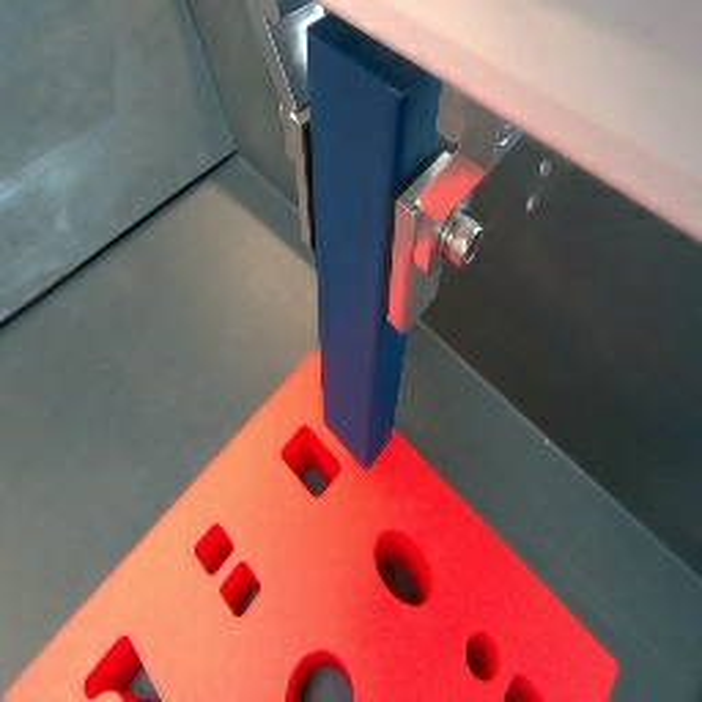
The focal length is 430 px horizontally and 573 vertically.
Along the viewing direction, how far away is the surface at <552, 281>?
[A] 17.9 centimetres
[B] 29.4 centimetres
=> [B] 29.4 centimetres
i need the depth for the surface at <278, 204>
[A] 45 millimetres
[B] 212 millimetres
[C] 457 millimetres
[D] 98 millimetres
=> [C] 457 millimetres
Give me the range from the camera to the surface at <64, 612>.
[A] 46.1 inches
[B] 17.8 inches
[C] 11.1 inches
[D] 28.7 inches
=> [C] 11.1 inches
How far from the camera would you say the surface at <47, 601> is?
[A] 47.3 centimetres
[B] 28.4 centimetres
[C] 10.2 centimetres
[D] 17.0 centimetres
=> [B] 28.4 centimetres
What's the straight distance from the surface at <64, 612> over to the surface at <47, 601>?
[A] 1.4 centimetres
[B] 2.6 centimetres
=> [A] 1.4 centimetres
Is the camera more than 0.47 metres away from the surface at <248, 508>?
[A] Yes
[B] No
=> [B] No
